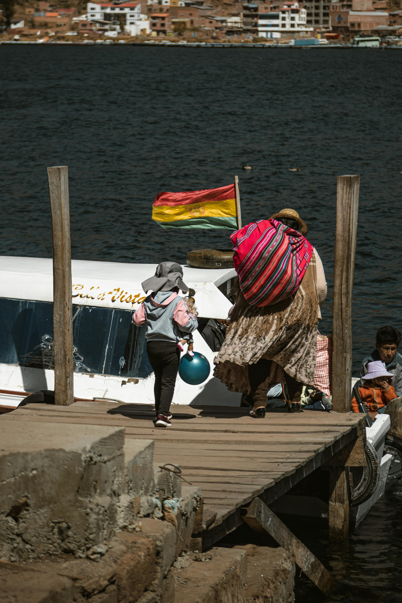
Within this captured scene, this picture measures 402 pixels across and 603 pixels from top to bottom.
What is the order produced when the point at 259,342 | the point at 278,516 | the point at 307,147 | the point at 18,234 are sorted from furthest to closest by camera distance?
the point at 307,147 → the point at 18,234 → the point at 278,516 → the point at 259,342

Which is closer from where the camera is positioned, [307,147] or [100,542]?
[100,542]

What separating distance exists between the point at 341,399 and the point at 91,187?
47.4m

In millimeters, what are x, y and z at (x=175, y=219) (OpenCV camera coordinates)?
(-343, -1110, 20780)

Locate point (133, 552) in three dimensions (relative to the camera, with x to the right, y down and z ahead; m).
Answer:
(-0.33, 1.22, 7.45)

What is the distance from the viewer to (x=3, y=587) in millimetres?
6391

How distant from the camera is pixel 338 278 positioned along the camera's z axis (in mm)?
14712

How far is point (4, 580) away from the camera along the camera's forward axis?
6528 millimetres

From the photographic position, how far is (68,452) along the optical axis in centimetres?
694

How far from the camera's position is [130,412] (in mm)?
15485

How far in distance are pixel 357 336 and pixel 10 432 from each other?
24017 mm

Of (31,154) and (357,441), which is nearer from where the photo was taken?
(357,441)

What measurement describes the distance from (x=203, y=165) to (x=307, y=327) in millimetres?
57120

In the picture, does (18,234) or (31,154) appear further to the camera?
(31,154)

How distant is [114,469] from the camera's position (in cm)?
740

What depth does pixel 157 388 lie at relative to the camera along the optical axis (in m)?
14.2

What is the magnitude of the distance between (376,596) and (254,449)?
231 cm

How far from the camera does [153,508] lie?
8517mm

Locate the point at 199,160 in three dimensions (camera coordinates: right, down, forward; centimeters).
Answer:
(-6, -668, 7287)

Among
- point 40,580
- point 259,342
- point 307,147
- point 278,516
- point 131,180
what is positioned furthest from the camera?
point 307,147

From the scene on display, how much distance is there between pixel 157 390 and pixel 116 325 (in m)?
3.96

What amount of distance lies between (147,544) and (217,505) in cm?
276

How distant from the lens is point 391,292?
3666 centimetres
